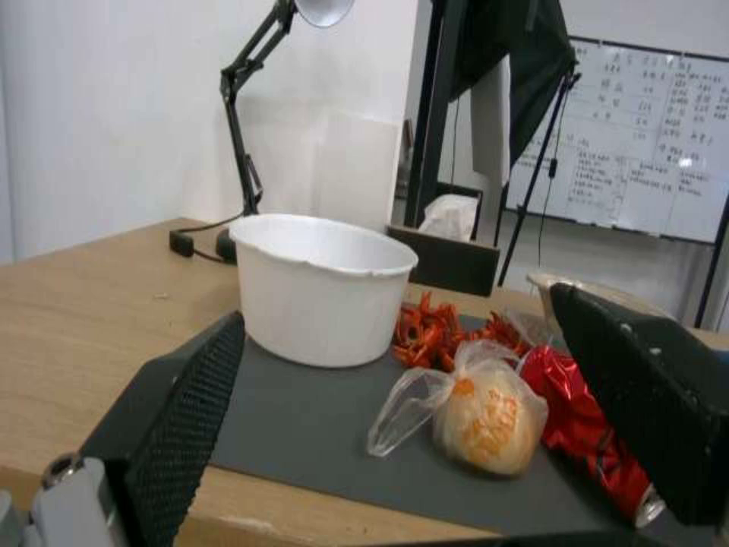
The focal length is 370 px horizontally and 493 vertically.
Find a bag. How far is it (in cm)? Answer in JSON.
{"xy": [490, 415], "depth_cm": 27.8}
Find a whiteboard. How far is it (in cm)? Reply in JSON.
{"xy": [644, 137], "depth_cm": 238.9}
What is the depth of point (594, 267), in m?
2.87
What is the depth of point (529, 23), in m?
0.73
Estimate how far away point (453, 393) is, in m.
0.30
